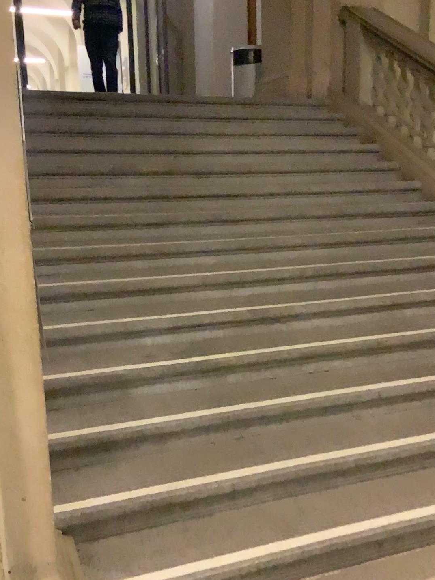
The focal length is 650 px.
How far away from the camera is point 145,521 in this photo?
2523mm

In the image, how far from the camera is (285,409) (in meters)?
3.04

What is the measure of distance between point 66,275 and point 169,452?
53.7 inches

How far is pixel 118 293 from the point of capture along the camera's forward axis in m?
3.66

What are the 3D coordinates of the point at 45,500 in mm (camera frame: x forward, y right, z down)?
(2027, -538, 659)

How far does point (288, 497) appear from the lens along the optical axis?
8.78 ft

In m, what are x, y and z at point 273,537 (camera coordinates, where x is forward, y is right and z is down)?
(2.44, 0.21, 0.95)

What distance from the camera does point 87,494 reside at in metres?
2.51

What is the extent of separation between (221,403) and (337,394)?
23.5 inches

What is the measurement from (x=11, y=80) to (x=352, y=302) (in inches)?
102

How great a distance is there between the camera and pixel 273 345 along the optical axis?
3.42 metres

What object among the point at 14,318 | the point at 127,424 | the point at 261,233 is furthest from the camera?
the point at 261,233

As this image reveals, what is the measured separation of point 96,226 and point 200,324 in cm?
108

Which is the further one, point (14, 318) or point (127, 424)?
point (127, 424)

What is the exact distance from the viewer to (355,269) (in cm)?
417

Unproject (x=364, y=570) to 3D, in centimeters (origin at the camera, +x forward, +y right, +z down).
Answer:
(246, 57, 109)

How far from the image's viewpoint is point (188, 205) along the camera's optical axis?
14.9ft

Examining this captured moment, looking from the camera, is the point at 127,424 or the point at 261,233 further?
the point at 261,233

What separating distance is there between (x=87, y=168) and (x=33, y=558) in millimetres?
3147

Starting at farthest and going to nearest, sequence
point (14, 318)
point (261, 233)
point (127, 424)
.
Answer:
1. point (261, 233)
2. point (127, 424)
3. point (14, 318)

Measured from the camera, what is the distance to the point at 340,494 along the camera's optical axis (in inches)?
106

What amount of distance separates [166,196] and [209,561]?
2834 millimetres
